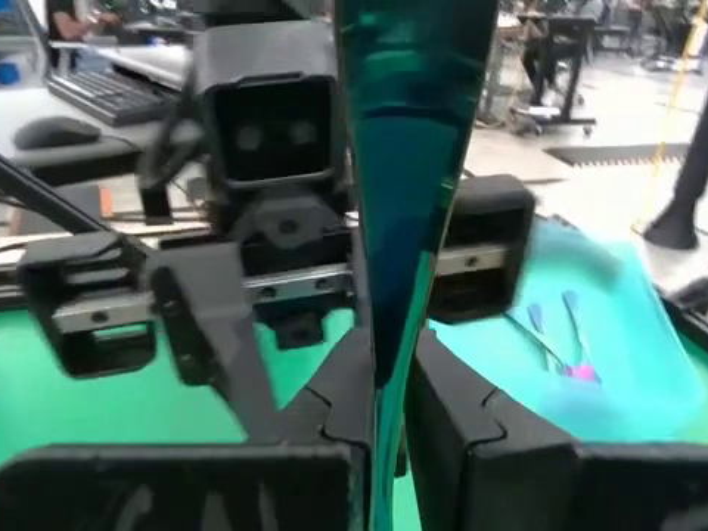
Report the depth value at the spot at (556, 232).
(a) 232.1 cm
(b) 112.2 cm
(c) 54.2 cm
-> c
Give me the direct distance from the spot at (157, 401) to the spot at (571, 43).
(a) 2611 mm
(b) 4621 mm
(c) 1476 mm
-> b
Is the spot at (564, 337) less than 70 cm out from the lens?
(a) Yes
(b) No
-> a
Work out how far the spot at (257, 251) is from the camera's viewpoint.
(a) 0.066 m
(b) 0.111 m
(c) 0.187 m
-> c
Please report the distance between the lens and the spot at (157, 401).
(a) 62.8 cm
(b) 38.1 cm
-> b
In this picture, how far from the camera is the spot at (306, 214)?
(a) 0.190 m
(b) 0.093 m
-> a
